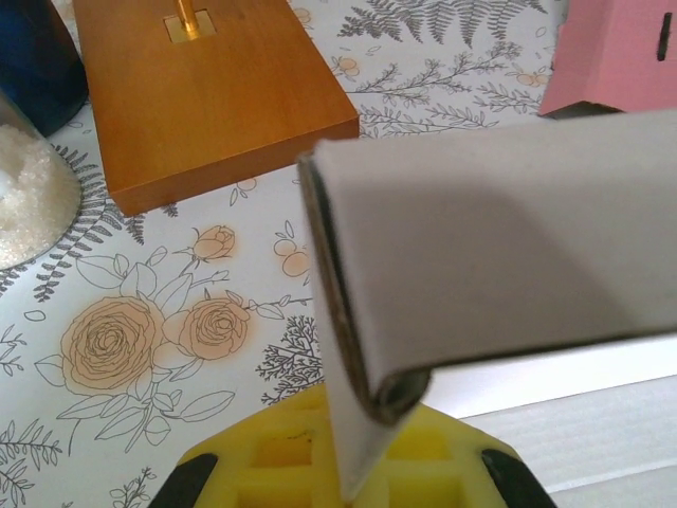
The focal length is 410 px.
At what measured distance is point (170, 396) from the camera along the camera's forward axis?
154 mm

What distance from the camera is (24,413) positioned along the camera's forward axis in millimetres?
151

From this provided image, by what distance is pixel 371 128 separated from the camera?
0.724 feet

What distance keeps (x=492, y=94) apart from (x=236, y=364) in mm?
199

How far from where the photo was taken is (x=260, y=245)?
186 millimetres

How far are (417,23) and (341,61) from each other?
0.207 ft

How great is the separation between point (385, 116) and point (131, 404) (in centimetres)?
18.1

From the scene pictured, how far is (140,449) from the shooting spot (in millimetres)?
145

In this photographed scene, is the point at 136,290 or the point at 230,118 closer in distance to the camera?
the point at 136,290

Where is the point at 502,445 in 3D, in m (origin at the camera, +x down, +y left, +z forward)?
(0.030, -0.026, 0.065)

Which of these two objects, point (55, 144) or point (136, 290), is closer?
point (136, 290)

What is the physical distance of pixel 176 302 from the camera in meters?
0.172

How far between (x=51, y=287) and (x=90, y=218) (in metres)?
0.036

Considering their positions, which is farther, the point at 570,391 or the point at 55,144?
the point at 55,144

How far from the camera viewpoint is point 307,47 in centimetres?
22.6

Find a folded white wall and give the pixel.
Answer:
(497, 233)

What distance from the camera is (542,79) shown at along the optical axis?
24.1 centimetres

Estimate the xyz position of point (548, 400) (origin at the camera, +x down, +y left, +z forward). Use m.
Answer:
(0.056, -0.079, 0.156)
